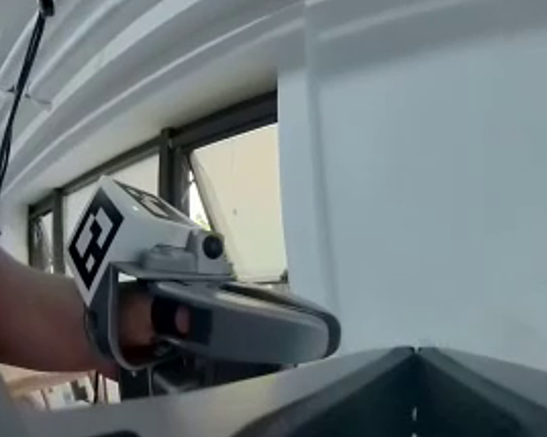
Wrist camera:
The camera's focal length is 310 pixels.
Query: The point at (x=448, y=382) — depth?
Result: Somewhere near 74 mm.
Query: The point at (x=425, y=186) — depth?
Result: Somewhere near 689 mm.
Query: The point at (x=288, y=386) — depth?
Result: Somewhere near 73 mm.
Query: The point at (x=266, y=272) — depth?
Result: Somewhere near 1503 mm.
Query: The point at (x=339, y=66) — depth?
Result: Somewhere near 862 mm.
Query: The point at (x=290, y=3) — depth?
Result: Somewhere near 1014 mm.
